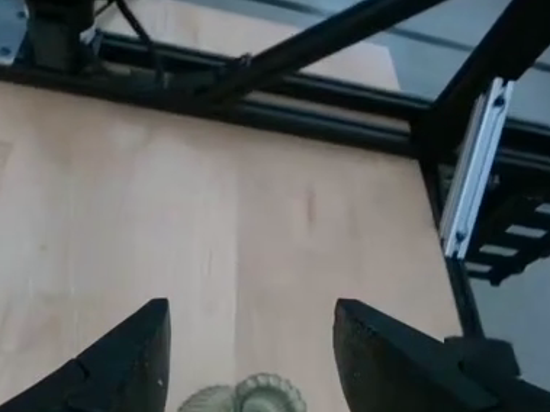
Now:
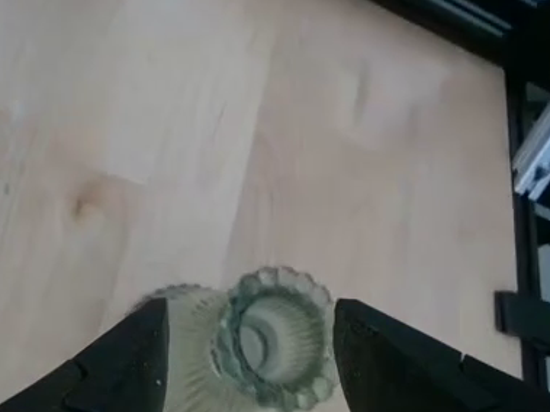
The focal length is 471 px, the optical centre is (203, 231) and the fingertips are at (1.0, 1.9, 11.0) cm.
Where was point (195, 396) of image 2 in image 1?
out of view
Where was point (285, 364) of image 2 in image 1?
out of view
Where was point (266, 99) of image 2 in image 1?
[240, 236]
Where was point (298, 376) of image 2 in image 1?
out of view
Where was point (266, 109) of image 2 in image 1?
[241, 244]
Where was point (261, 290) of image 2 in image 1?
[258, 387]
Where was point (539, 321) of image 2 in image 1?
[487, 355]
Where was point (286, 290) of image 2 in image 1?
[274, 388]
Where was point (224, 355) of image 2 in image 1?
out of view
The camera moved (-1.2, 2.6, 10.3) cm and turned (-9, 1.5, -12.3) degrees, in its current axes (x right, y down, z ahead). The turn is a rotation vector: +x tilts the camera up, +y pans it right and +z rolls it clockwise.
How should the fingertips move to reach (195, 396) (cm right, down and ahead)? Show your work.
Same point in image 1: out of view, so can't triangulate
Depth ≈ 19.6 cm
Right of the camera = (x − centre x) × depth / focal length = (195 − 203) × 19.6 / 471 = -0.3 cm
Down from the camera = (y − centre y) × depth / focal length = (396 − 231) × 19.6 / 471 = 6.9 cm
Offset = (right, down, depth) − fingertips = (-0.3, 6.9, 19.6) − (1.0, 1.9, 11.0) = (-1.3, 5.0, 8.6) cm
Between the fingers? no
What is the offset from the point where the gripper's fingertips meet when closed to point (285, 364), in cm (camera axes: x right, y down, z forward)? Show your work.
Same point in image 1: out of view, so can't triangulate
Depth ≈ 12.5 cm
Right of the camera = (x − centre x) × depth / focal length = (285 − 203) × 12.5 / 471 = 2.2 cm
Down from the camera = (y − centre y) × depth / focal length = (364 − 231) × 12.5 / 471 = 3.5 cm
Offset = (right, down, depth) − fingertips = (2.2, 3.5, 12.5) − (1.0, 1.9, 11.0) = (1.2, 1.6, 1.5) cm
Between the fingers? no
